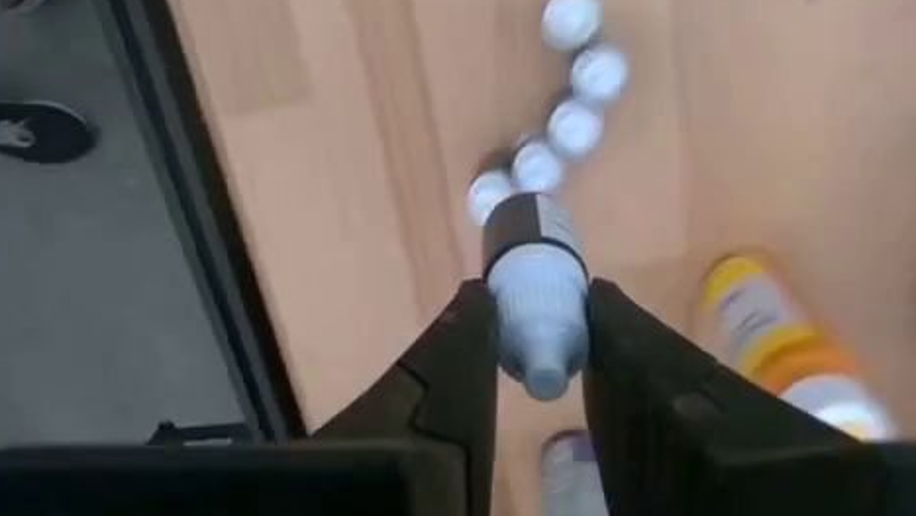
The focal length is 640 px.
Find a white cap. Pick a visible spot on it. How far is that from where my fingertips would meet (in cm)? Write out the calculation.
Where the fingertips would meet: at (537, 327), depth ≈ 10.9 cm
White cap: at (571, 10), depth ≈ 19.9 cm
Forward = object depth − fingertip depth = 19.9 − 10.9 = 9.0 cm
Right of the fingertips ≈ 2.0 cm
Down from the fingertips ≈ -8.4 cm
Straight-line distance = √(forward² + right² + down²) = √(9.0² + 2.0² + (-8.4)²) = 12.5 cm
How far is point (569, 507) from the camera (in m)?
0.258
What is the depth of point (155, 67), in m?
0.251
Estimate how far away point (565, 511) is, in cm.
25.6
